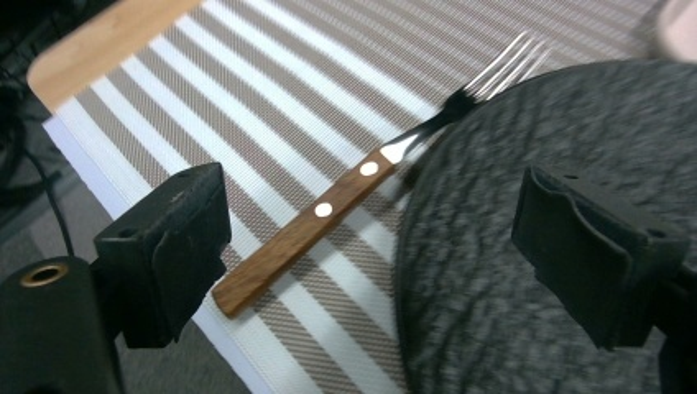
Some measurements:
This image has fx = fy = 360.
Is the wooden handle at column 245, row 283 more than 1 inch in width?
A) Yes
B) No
B

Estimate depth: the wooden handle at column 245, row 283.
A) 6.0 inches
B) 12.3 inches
A

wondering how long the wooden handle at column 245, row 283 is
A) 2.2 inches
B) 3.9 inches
B

